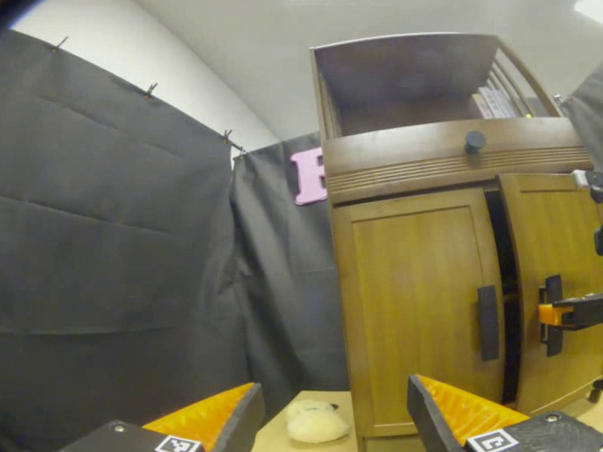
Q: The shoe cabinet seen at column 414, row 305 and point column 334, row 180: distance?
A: approximately 0.280 meters
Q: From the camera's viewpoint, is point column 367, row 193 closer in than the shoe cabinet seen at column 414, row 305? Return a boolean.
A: false
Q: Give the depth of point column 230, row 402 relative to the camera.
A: approximately 0.104 meters
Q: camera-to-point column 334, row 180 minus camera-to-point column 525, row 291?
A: approximately 0.170 meters
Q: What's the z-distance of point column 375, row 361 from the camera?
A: approximately 0.398 meters
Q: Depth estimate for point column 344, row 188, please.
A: approximately 0.486 meters
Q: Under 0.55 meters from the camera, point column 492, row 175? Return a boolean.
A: true
